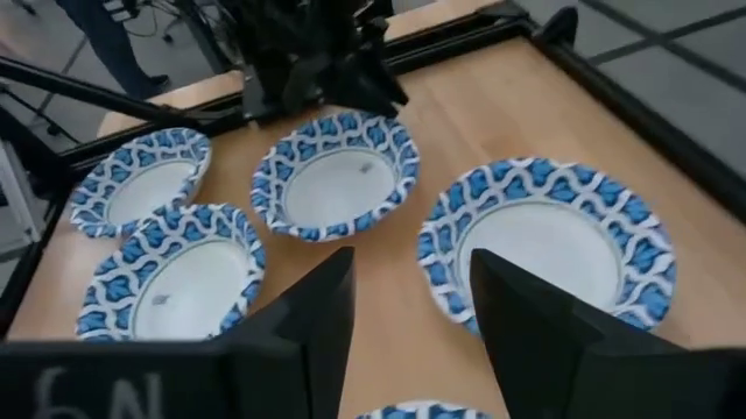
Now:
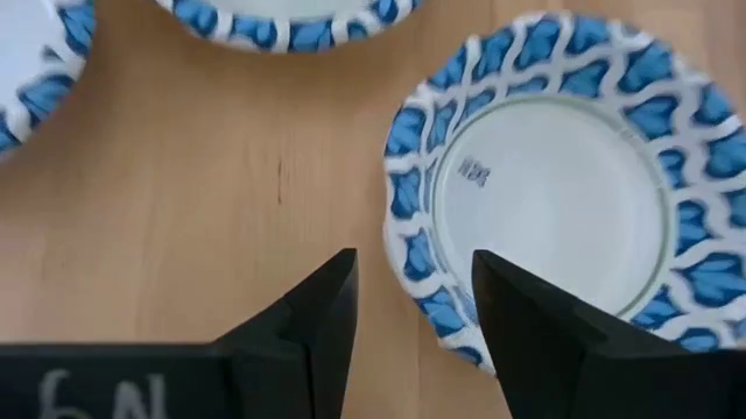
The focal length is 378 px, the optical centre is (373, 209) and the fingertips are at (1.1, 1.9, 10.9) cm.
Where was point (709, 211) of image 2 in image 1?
[621, 223]
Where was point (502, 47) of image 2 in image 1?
[459, 190]
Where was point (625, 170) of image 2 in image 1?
[568, 223]
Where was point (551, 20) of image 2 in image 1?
[478, 170]
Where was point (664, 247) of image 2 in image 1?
[615, 255]
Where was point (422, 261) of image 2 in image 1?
[458, 303]
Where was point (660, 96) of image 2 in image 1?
[557, 180]
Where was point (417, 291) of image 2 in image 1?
[459, 318]
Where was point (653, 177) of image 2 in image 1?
[586, 220]
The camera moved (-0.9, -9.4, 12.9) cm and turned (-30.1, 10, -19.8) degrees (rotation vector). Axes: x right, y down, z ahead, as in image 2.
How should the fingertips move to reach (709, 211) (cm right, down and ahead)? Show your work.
Same point in image 1: (621, 223)
Lens distortion: small
Without the rotation = (621, 223) rotated by (30.1, -10, 19.8) degrees = (563, 97)
Shift in x = 563 − 709 = -146 px
Pixels from centre = 563 − 373 = 190 px
Depth = (focal length × move right − pixels from centre × move ahead) ÷ shift = (378 × (-0.9) − 190 × 12.9) ÷ (-146) = (-340.2 − 2451) ÷ (-146) = -2791.2 ÷ (-146) = 19.1 cm
Right of the camera ≈ 17.2 cm
Down from the camera ≈ 0.1 cm
From the fingertips = (right, down, depth) − fingertips = (17.2, 0.1, 19.1) − (1.1, 1.9, 10.9) = (16.1, -1.8, 8.2) cm
Is that point where the fingertips would close? no
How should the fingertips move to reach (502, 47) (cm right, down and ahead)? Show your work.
Same point in image 1: (459, 190)
Lens distortion: small
Without the rotation = (459, 190) rotated by (30.1, -10, 19.8) degrees = (439, -2)
Shift in x = 439 − 502 = -63 px
Pixels from centre = 439 − 373 = 66 px
Depth = (focal length × move right − pixels from centre × move ahead) ÷ shift = (378 × (-0.9) − 66 × 12.9) ÷ (-63) = (-340.2 − 851.4) ÷ (-63) = -1191.6 ÷ (-63) = 18.9 cm
Right of the camera = (x − centre x) × depth ÷ focal length = (502 − 373) × 18.9 ÷ 378 = 6.5 cm
Down from the camera = (y − centre y) × depth ÷ focal length = (47 − 209) × 18.9 ÷ 378 = -8.1 cm
From the fingertips = (right, down, depth) − fingertips = (6.5, -8.1, 18.9) − (1.1, 1.9, 10.9) = (5.4, -10.0, 8.0) cm
Is that point where the fingertips would close? no
